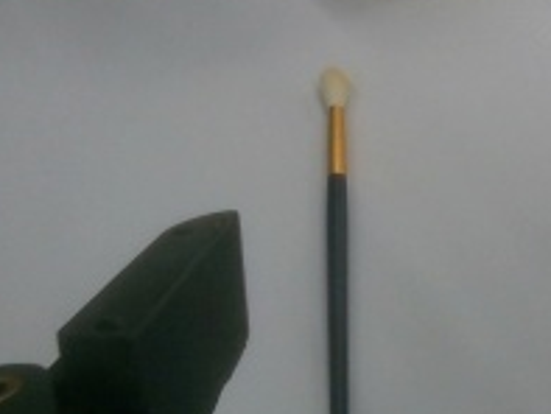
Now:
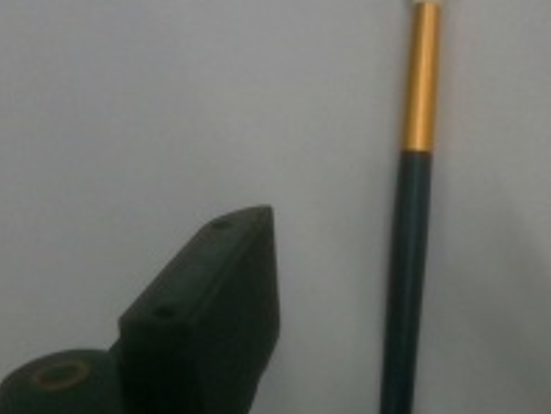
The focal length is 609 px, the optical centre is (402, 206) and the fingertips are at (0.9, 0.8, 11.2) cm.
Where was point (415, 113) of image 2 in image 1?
[334, 157]
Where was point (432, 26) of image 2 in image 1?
[340, 118]
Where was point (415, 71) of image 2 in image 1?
[332, 137]
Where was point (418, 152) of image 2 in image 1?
[340, 176]
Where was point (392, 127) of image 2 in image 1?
[320, 169]
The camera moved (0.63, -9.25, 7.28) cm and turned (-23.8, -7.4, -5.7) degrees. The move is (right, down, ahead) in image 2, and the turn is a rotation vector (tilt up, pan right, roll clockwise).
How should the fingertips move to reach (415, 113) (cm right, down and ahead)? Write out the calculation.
Match in image 1: (334, 157)
Lens distortion: small
Without the rotation = (334, 157) rotated by (23.8, 7.4, 5.7) degrees = (430, -126)
Parallax in y = -126 - 113 = -239 px
Pixels from centre = -126 - 206 = -332 px
Depth = (focal length * move down - pixels from centre * move ahead) / parallax = (609 * (-9.25) - (-332) * 7.28) / (-239) = (-5633.25 - (-2416.96)) / (-239) = -3216.29 / (-239) = 13.5 cm
Right of the camera = (x - centre x) * depth / focal length = (415 - 402) * 13.5 / 609 = 0.3 cm
Down from the camera = (y - centre y) * depth / focal length = (113 - 206) * 13.5 / 609 = -2.1 cm
Offset = (right, down, depth) - fingertips = (0.3, -2.1, 13.5) - (0.9, 0.8, 11.2) = (-0.6, -2.9, 2.3) cm
Between the fingers? no
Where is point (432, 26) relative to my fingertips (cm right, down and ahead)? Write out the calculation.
Match in image 1: (340, 118)
Lens distortion: small
Without the rotation = (340, 118) rotated by (23.8, 7.4, 5.7) degrees = (441, -177)
Parallax in y = -177 - 26 = -203 px
Pixels from centre = -177 - 206 = -383 px
Depth = (focal length * move down - pixels from centre * move ahead) / parallax = (609 * (-9.25) - (-383) * 7.28) / (-203) = (-5633.25 - (-2788.24)) / (-203) = -2845.01 / (-203) = 14.0 cm
Right of the camera = (x - centre x) * depth / focal length = (432 - 402) * 14.0 / 609 = 0.7 cm
Down from the camera = (y - centre y) * depth / focal length = (26 - 206) * 14.0 / 609 = -4.1 cm
Offset = (right, down, depth) - fingertips = (0.7, -4.1, 14.0) - (0.9, 0.8, 11.2) = (-0.2, -4.9, 2.8) cm
Between the fingers? no
